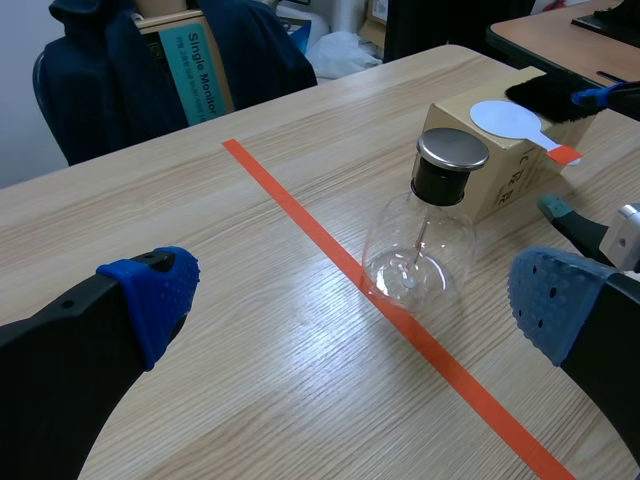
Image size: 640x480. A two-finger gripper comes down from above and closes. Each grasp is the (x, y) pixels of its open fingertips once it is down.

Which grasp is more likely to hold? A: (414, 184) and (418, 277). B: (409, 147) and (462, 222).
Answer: B

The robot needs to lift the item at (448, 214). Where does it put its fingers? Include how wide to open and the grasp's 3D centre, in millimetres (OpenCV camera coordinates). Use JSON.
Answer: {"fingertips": [[407, 157], [469, 211]], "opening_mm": 70, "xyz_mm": [83, -48, 291]}

